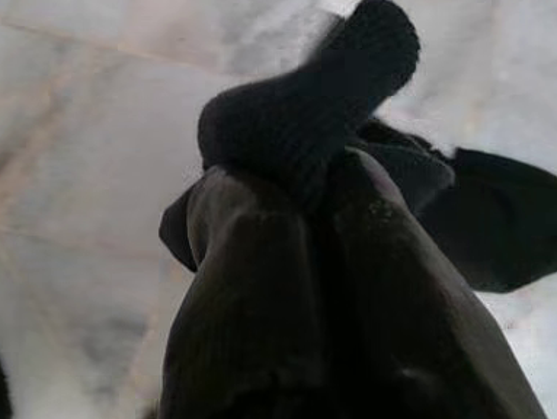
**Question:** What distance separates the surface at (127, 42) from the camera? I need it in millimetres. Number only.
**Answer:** 663

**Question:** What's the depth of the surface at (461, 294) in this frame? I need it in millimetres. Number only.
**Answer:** 67

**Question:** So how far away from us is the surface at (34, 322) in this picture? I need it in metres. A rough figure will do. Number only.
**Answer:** 0.64

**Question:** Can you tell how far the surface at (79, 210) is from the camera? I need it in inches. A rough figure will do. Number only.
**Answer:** 26

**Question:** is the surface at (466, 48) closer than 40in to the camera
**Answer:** Yes

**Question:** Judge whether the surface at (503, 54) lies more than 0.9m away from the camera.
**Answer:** No

